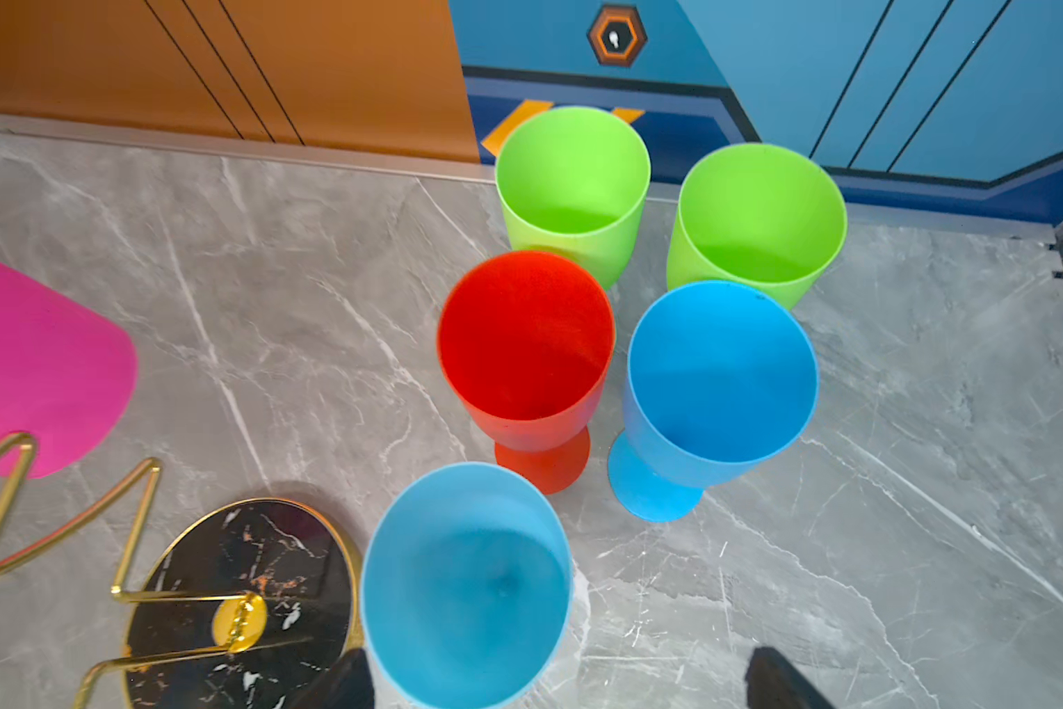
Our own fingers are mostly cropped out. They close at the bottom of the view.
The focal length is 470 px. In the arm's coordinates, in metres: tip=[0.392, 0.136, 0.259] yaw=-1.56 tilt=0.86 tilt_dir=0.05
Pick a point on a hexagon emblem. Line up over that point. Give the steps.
Hexagon emblem: pixel (619, 39)
Going straight down, the gripper lands at: (564, 644)
Error right in the picture ≈ 0.047 m
Error up in the picture ≈ 0.404 m
Picture right, in the arm's axes = (cos(yaw), sin(yaw)) = (cos(-1.56), sin(-1.56)) = (0.011, -1.000)
Picture up, in the arm's axes = (-sin(yaw), cos(yaw)) = (1.000, 0.011)
Move = error right × picture right + error up × picture up = 0.047 × (0.011, -1.000) + 0.404 × (1.000, 0.011) = (0.405, -0.043) m
New position = tip + move = (0.392, 0.136) + (0.405, -0.043) = (0.797, 0.093) m
Length of the move = √(0.405² + (-0.043)²) = 0.407 m
Lined up already (within 0.02 m)? 0.407 ≥ 0.02, so no
